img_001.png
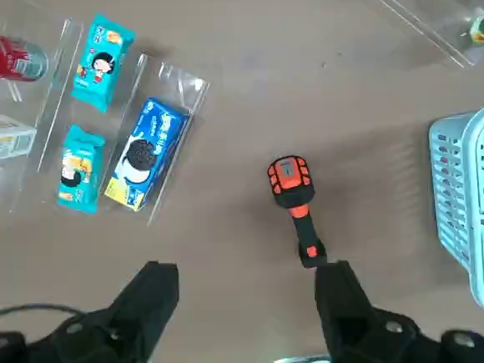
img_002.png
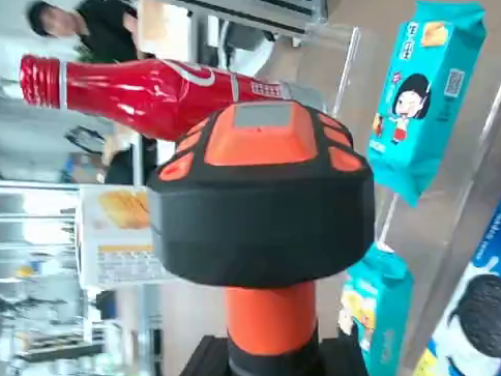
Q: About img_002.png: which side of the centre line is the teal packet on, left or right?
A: Right
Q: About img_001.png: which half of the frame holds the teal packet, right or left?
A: Left
